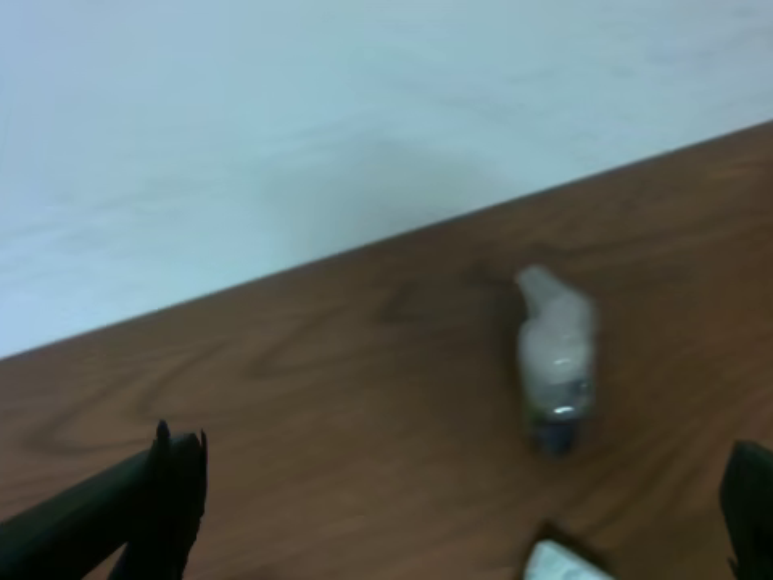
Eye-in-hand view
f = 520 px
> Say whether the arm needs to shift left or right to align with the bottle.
Right.
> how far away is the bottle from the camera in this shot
320 mm.
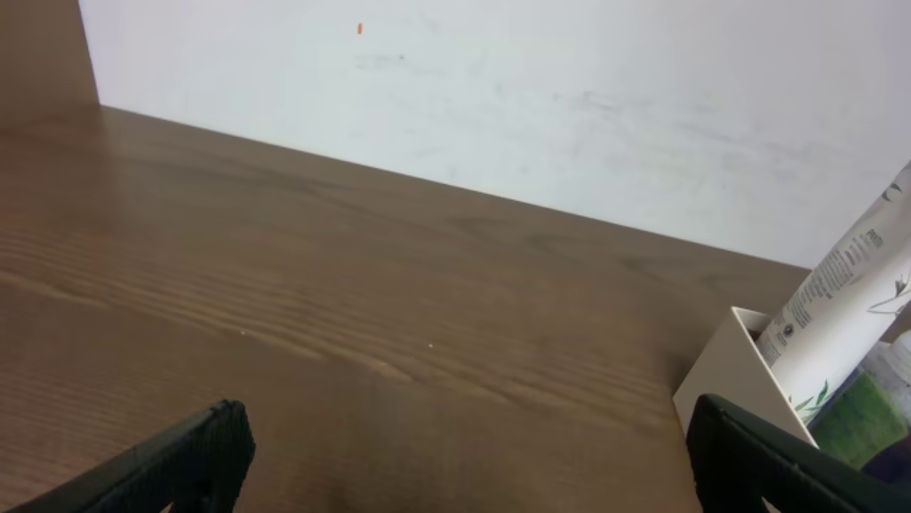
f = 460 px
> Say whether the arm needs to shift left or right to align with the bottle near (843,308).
Right.
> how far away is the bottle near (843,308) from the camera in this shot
240 mm.
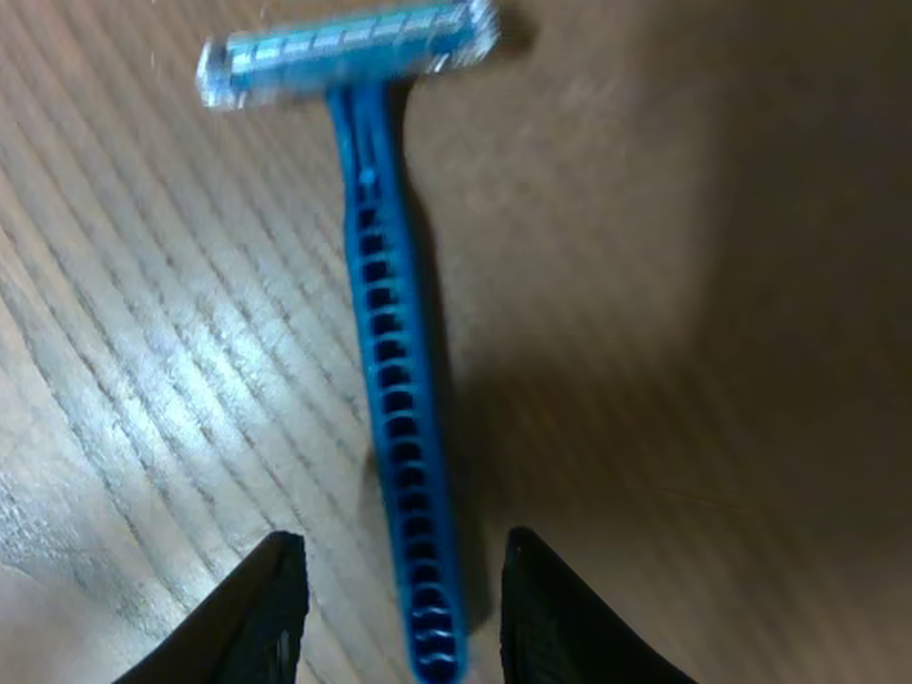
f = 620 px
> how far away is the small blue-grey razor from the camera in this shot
101 mm.
